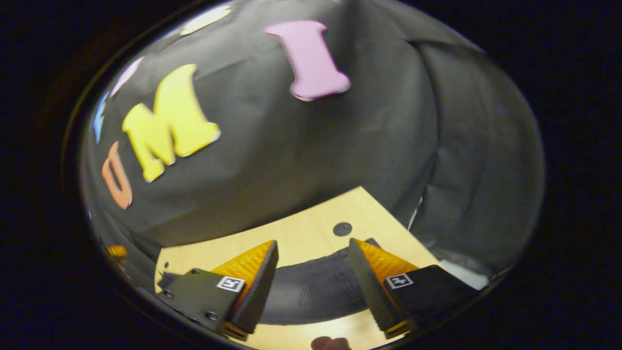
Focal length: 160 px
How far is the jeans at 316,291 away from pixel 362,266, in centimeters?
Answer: 24.5 centimeters
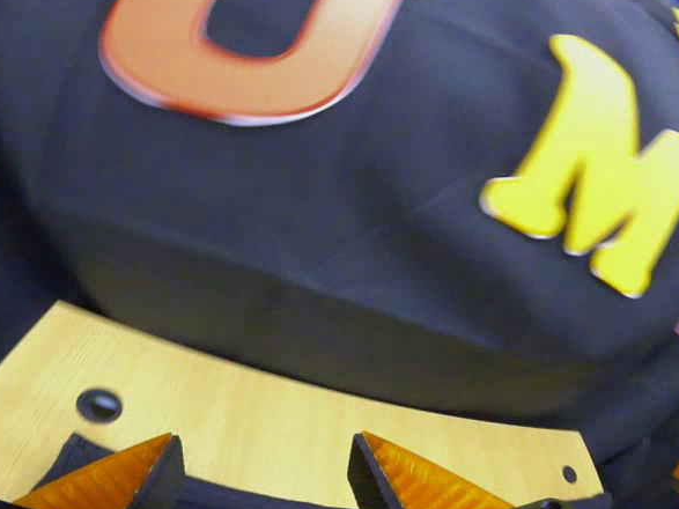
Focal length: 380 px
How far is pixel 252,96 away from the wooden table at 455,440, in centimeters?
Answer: 62.3 centimeters
